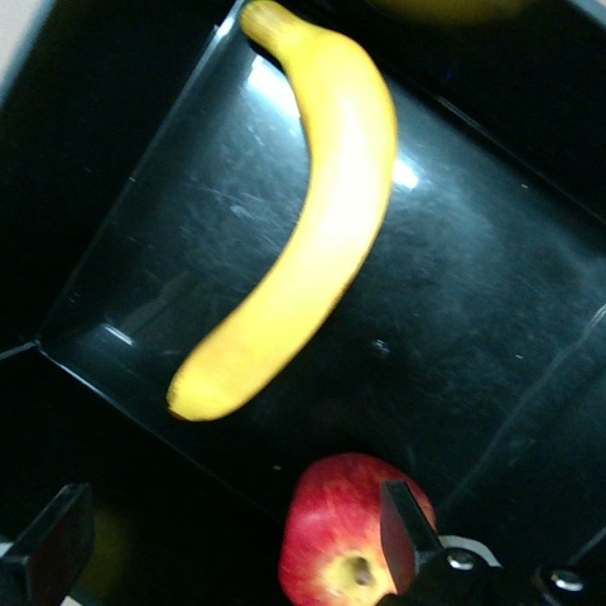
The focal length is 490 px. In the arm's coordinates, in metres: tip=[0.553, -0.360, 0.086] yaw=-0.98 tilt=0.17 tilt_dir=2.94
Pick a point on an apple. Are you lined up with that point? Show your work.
Apple: at (332, 556)
Where the gripper would land: (271, 390)
Offset right in the picture ≈ 0.031 m
Offset up in the picture ≈ -0.046 m
Picture right, in the arm's axes = (cos(yaw), sin(yaw)) = (cos(-0.98), sin(-0.98)) = (0.557, -0.830)
Picture up, in the arm's axes = (-sin(yaw), cos(yaw)) = (0.830, 0.557)
Move = offset right × picture right + offset up × picture up = 0.031 × (0.557, -0.830) + (-0.046) × (0.830, 0.557) = (-0.021, -0.051) m
Target = tip + move = (0.553, -0.360) + (-0.021, -0.051) = (0.532, -0.411) m
Distance to move = √((-0.021)² + (-0.051)²) = 0.055 m
Lined up (within 0.02 m)? 0.055 ≥ 0.02, so no
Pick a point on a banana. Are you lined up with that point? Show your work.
Banana: at (344, 97)
Where the gripper would land: (271, 390)
Offset right in the picture ≈ 0.036 m
Offset up in the picture ≈ 0.136 m
Picture right, in the arm's axes = (cos(yaw), sin(yaw)) = (cos(-0.98), sin(-0.98)) = (0.557, -0.830)
Picture up, in the arm's axes = (-sin(yaw), cos(yaw)) = (0.830, 0.557)
Move = offset right × picture right + offset up × picture up = 0.036 × (0.557, -0.830) + 0.136 × (0.830, 0.557) = (0.133, 0.046) m
Target = tip + move = (0.553, -0.360) + (0.133, 0.046) = (0.686, -0.314) m
Distance to move = √(0.133² + 0.046²) = 0.141 m
Lined up (within 0.02 m)? 0.141 ≥ 0.02, so no
